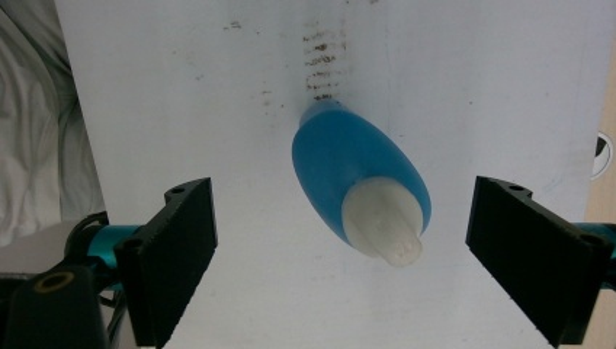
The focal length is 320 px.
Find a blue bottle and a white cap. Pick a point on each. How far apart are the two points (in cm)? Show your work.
Blue bottle: at (358, 176), depth ≈ 14.0 cm
White cap: at (381, 208), depth ≈ 12.4 cm
Difference across the image ≈ 1.4 cm
Depth difference = 14.0 - 12.4 = 1.6 cm
Distance = √(difference across the image² + depth difference²) = √(1.4² + 1.6²) = 2.1 cm
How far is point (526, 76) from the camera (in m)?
0.294
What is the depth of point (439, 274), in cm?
34.8
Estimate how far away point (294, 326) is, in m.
0.371
